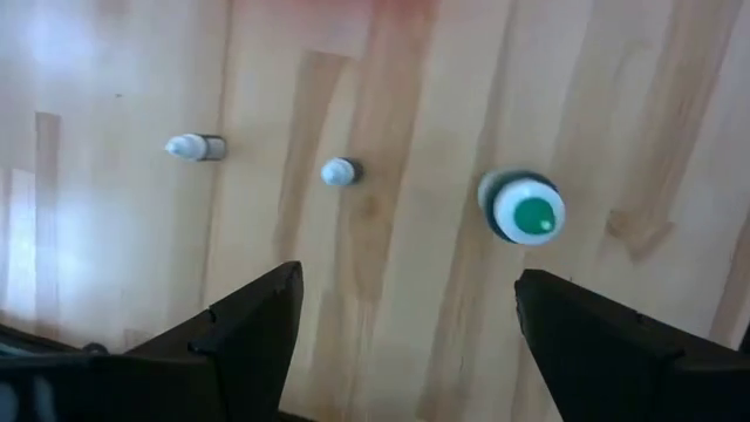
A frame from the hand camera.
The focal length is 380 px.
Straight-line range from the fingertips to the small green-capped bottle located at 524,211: 55 millimeters.
